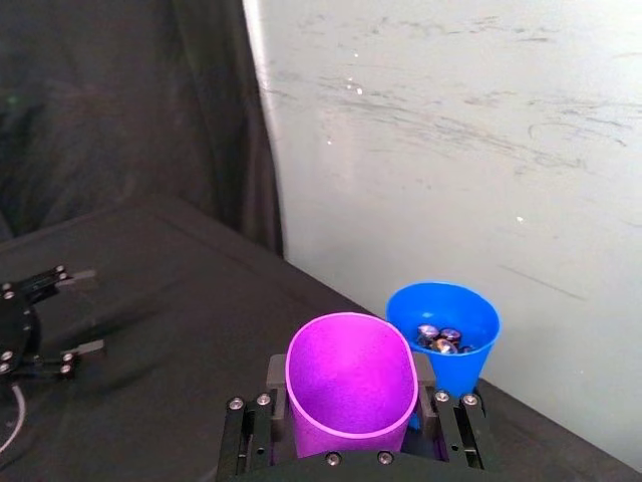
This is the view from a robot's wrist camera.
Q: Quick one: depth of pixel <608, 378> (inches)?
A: 22.4 in
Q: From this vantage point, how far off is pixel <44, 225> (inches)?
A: 28.2 in
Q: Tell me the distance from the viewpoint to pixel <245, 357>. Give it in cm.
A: 43.2 cm
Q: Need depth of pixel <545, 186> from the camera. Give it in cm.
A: 52.5 cm
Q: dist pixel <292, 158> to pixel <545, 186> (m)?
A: 0.562 m
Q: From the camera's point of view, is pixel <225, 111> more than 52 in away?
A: no
